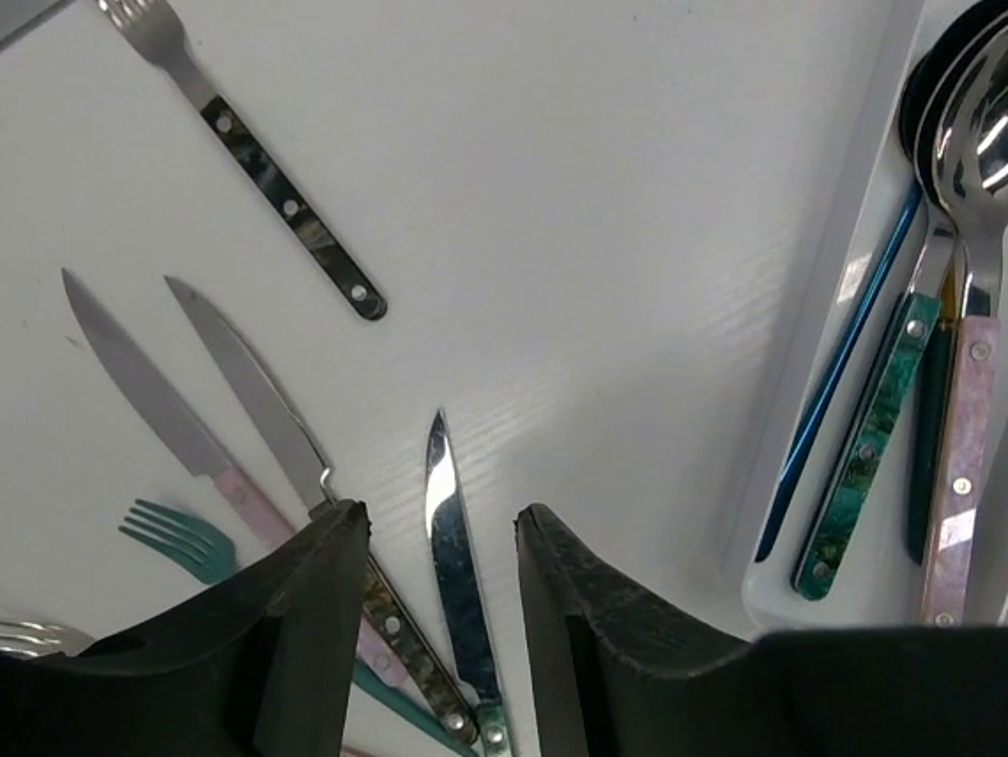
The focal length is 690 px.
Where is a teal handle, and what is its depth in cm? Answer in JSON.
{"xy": [915, 313], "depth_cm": 23.9}
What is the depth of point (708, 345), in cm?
26.6
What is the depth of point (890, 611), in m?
0.25
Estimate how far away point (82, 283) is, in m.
0.31
